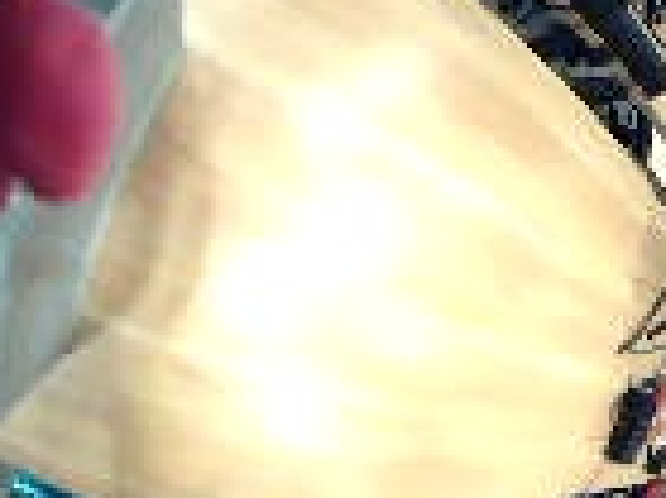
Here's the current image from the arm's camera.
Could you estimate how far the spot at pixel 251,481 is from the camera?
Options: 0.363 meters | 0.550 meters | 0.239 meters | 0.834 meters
0.363 meters
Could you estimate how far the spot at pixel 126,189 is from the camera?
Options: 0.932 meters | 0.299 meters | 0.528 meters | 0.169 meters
0.299 meters
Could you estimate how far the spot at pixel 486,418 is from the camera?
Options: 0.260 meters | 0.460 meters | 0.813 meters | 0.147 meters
0.460 meters
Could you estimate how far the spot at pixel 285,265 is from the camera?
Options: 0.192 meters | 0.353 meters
0.353 meters
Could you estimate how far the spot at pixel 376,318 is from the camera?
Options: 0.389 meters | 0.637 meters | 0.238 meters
0.389 meters
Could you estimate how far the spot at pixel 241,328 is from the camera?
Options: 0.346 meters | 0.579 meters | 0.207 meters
0.346 meters
